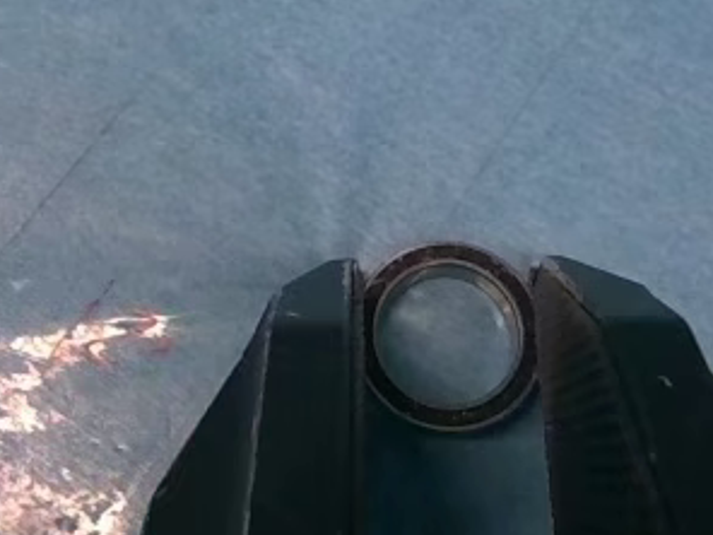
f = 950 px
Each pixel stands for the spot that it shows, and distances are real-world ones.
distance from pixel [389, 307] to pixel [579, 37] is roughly 4.5 cm
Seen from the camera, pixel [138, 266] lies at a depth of 10.8 cm.
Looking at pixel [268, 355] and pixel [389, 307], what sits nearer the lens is pixel [268, 355].
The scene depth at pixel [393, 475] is 10.4 cm.
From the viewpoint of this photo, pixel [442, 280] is 11.1 cm away.
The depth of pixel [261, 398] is 7.4 cm.
